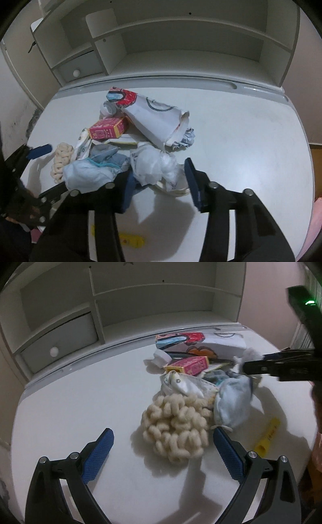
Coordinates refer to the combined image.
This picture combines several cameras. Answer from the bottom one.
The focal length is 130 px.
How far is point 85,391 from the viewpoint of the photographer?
0.18 metres

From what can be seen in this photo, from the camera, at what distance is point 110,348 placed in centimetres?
25.7

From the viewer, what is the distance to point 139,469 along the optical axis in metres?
0.11

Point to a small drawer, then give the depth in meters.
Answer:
(62, 341), 0.218 meters

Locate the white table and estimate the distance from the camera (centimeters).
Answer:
(64,408), 15.9 centimeters

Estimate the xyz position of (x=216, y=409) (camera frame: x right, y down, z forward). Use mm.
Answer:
(51, 15, 111)

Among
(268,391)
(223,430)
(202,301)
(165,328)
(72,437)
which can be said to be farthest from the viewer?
(202,301)

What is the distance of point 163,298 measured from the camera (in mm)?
362

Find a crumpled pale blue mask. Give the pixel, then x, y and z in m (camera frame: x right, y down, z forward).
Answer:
(232,401), at (0.071, 0.008, 0.112)

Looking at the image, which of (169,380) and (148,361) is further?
(148,361)

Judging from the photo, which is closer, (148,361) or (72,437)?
(72,437)

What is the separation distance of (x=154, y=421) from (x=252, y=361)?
14.5 centimetres

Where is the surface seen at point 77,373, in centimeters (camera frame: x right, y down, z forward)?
(-16.3, -3.8, 20.9)

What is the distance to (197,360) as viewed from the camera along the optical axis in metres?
0.17

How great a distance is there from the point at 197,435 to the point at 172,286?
311 mm

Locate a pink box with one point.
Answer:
(188,365)

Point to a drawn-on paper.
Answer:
(201, 343)

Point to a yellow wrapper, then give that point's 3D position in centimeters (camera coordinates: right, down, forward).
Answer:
(266, 438), at (13.2, 5.7, 11.1)

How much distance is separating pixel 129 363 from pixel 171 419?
14.8 centimetres

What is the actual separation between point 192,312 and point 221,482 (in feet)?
1.76

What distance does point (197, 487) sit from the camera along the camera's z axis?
3.85 inches

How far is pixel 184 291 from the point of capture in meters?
0.36

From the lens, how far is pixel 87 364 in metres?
0.23
